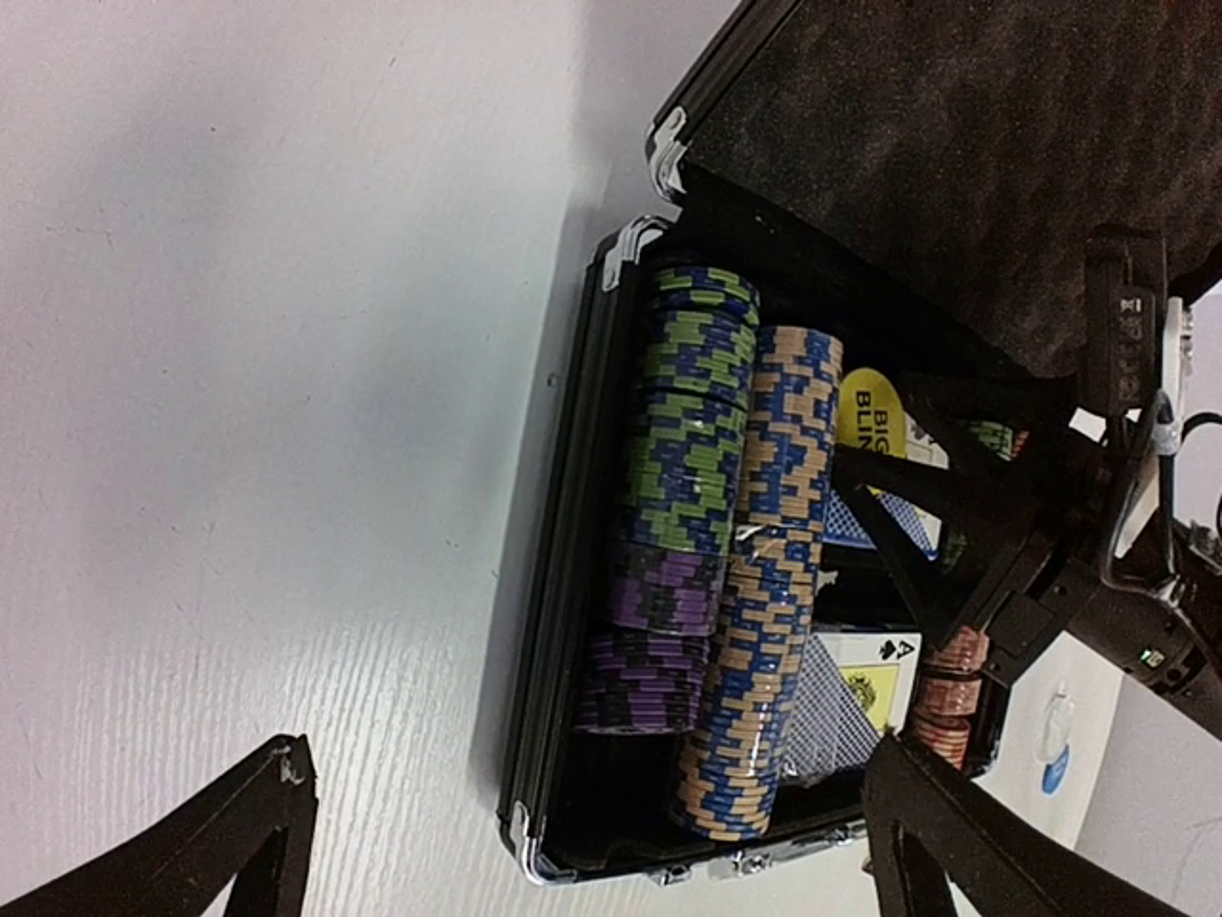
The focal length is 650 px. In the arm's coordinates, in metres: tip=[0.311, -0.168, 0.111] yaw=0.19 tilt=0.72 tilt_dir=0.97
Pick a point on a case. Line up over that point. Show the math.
Case: pixel (863, 157)
Where the gripper would land: (404, 636)
Gap right in the image: about 0.129 m
Gap up in the image: about 0.156 m
Image right, in the arm's axes = (cos(yaw), sin(yaw)) = (cos(0.19), sin(0.19)) = (0.982, 0.189)
Image up, in the arm's axes = (-sin(yaw), cos(yaw)) = (-0.189, 0.982)
Move = gap right * image right + gap up * image up = 0.129 * (0.982, 0.189) + 0.156 * (-0.189, 0.982) = (0.097, 0.178) m
Target = tip + move = (0.311, -0.168) + (0.097, 0.178) = (0.408, 0.010) m
Length of the move = sqrt(0.097^2 + 0.178^2) = 0.203 m
Lined up before moving (within 0.02 m)? 0.203 >= 0.02, so no
